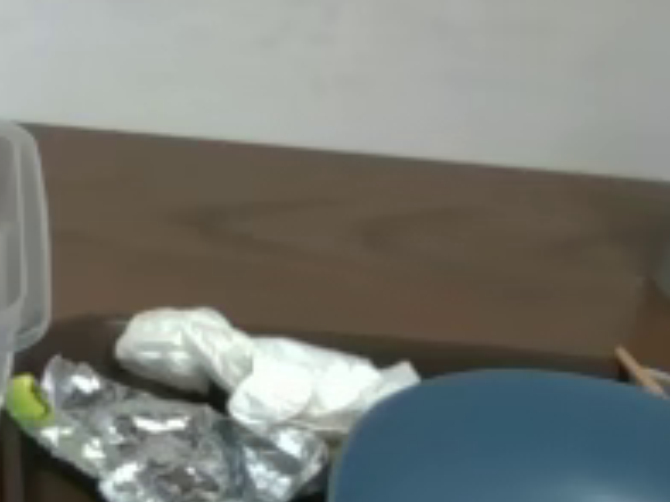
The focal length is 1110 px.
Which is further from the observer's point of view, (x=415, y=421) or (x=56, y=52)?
(x=56, y=52)

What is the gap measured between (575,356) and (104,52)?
0.283m

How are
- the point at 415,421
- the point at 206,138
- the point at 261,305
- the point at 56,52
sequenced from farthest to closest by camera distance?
1. the point at 206,138
2. the point at 56,52
3. the point at 261,305
4. the point at 415,421

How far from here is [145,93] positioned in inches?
24.18

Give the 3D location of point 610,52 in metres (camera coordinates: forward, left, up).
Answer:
(0.698, -0.149, 0.112)

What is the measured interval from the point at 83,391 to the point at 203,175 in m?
0.249

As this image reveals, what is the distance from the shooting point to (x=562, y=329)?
54.9cm

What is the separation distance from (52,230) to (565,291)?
0.251 metres

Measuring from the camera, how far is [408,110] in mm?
674

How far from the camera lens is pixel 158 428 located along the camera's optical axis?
1.182 feet

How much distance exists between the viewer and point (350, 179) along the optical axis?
0.640 m

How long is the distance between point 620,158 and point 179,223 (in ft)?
1.030

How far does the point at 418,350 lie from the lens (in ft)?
1.555

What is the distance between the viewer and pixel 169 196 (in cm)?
56.4

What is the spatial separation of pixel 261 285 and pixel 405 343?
0.069 metres

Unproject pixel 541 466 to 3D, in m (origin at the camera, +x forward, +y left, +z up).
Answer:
(0.394, -0.065, -0.072)

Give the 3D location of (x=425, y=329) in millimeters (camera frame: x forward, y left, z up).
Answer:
(514, -36, -35)

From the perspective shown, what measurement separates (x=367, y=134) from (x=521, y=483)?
12.59 inches

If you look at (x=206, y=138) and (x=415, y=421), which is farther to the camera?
(x=206, y=138)

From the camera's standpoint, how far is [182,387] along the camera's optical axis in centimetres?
39.9

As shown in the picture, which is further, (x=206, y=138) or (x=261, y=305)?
(x=206, y=138)

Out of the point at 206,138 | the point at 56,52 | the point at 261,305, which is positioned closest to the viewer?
the point at 261,305

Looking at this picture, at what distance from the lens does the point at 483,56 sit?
67.3 centimetres
